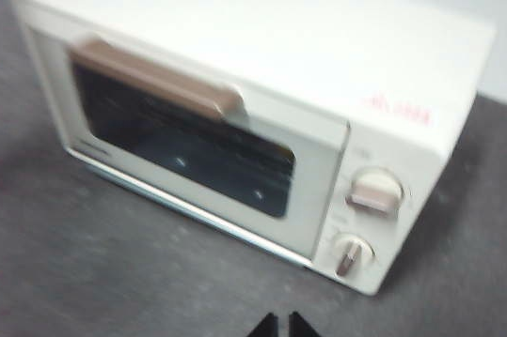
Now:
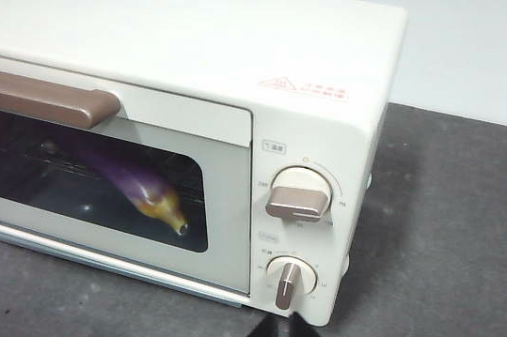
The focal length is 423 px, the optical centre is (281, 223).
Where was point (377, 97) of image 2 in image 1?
[456, 122]
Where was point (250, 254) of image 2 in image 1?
[321, 228]
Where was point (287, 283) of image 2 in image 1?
[348, 258]
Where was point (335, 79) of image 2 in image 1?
[422, 99]
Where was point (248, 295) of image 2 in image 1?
[311, 259]
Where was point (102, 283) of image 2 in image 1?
[189, 228]
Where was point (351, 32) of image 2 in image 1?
[442, 45]
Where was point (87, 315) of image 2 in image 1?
[178, 254]
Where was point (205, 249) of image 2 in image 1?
[282, 216]
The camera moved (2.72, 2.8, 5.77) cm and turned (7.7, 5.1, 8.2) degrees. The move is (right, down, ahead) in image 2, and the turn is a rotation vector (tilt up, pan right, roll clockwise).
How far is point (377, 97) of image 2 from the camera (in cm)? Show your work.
Match in image 1: (456, 122)
Lens distortion: small
With the camera's turn undone = (456, 122) rotated by (-7.7, -5.1, -8.2) degrees = (398, 163)
Disparity in y = 163 - 97 = 66 px
Pixels from centre = 163 - 223 = -60 px
Depth = (focal length · move down - pixels from centre · move ahead) / disparity = (423 · 2.8 - (-60) · 5.77) / 66 = (1184.4 - (-346.2)) / 66 = 1530.6 / 66 = 23.2 cm
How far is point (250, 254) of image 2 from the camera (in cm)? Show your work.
Match in image 1: (321, 228)
Lens distortion: small
With the camera's turn undone = (321, 228) rotated by (-7.7, -5.1, -8.2) degrees = (288, 282)
Disparity in x = 288 - 250 = 38 px
Pixels from centre = 288 - 281 = 7 px
Depth = (focal length · move right - pixels from centre · move ahead) / disparity = (423 · 2.72 - 7 · 5.77) / 38 = (1150.56 - 40.39) / 38 = 1110.17 / 38 = 29.2 cm
